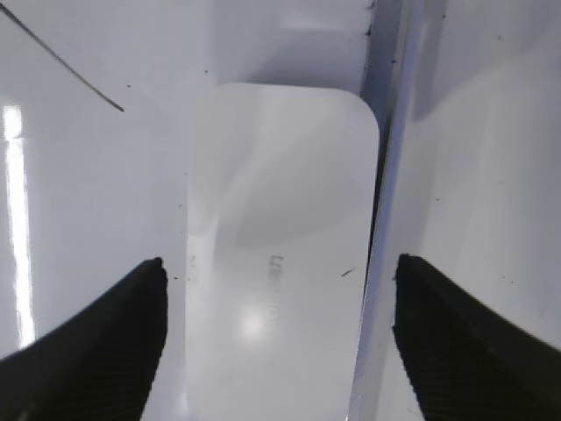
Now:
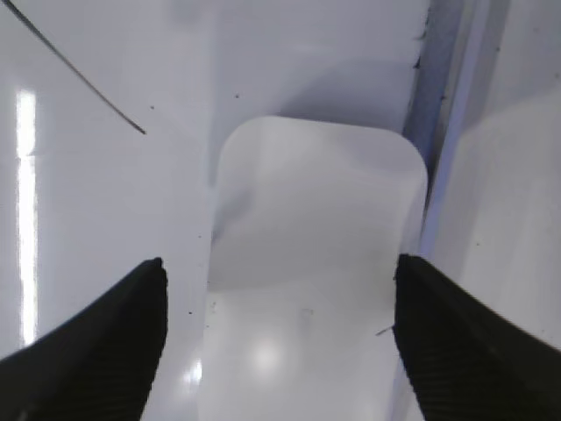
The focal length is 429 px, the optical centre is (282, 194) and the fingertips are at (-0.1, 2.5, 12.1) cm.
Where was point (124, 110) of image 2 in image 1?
[102, 89]
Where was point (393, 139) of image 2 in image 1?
[350, 100]
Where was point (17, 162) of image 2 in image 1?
[6, 145]
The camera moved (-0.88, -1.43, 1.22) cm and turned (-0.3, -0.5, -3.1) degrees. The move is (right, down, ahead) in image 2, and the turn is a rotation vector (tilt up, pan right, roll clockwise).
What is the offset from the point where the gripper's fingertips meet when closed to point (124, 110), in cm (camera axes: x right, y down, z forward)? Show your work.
Same point in image 1: (102, 89)
Lens distortion: small
With the camera's turn undone = (102, 89) rotated by (0.3, 0.5, 3.1) degrees = (112, 78)
Disparity in y = 78 − 110 = -32 px
Pixels from centre = 78 − 194 = -116 px
Depth = (focal length × move down − pixels from centre × move ahead) / disparity = (429 × (-1.43) − (-116) × 1.22) / (-32) = (-613.47 − (-141.52)) / (-32) = -471.95 / (-32) = 14.7 cm
Right of the camera = (x − centre x) × depth / focal length = (124 − 282) × 14.7 / 429 = -5.4 cm
Down from the camera = (y − centre y) × depth / focal length = (110 − 194) × 14.7 / 429 = -2.9 cm
Offset = (right, down, depth) − fingertips = (-5.4, -2.9, 14.7) − (-0.1, 2.5, 12.1) = (-5.3, -5.4, 2.6) cm
Would closing now pinch that exact spot? no
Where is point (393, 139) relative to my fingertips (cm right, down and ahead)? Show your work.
Same point in image 1: (350, 100)
Lens distortion: small
With the camera's turn undone = (350, 100) rotated by (0.3, 0.5, 3.1) degrees = (359, 101)
Disparity in y = 101 − 139 = -38 px
Pixels from centre = 101 − 194 = -93 px
Depth = (focal length × move down − pixels from centre × move ahead) / disparity = (429 × (-1.43) − (-93) × 1.22) / (-38) = (-613.47 − (-113.46)) / (-38) = -500.01 / (-38) = 13.2 cm
Right of the camera = (x − centre x) × depth / focal length = (393 − 282) × 13.2 / 429 = 3.4 cm
Down from the camera = (y − centre y) × depth / focal length = (139 − 194) × 13.2 / 429 = -1.7 cm
Offset = (right, down, depth) − fingertips = (3.4, -1.7, 13.2) − (-0.1, 2.5, 12.1) = (3.5, -4.2, 1.1) cm
Would closing now pinch that exact spot? no
